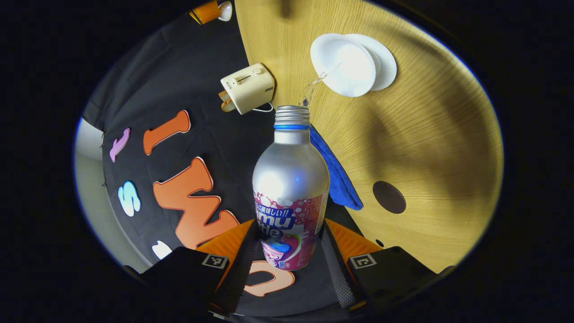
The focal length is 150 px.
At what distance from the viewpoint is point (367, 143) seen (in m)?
0.234

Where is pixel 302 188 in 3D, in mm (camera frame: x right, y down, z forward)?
(10, 17, 88)

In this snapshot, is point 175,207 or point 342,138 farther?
point 175,207

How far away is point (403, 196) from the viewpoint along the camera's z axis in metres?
0.202

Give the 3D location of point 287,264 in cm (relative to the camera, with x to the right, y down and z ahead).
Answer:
(0.1, 11.4, 11.0)

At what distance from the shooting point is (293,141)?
0.311 feet

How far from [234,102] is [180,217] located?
1.840ft

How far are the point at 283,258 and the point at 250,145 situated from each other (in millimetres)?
491

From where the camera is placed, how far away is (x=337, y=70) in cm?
13.1

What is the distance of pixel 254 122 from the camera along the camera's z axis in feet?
1.830

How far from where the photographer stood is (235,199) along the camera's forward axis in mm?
495

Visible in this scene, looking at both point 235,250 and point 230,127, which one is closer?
point 235,250

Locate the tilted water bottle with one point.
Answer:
(290, 180)

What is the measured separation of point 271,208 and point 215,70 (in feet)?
2.191

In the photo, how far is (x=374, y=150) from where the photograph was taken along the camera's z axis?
22.6 cm

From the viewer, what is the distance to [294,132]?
0.093 metres

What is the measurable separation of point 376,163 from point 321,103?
0.610ft
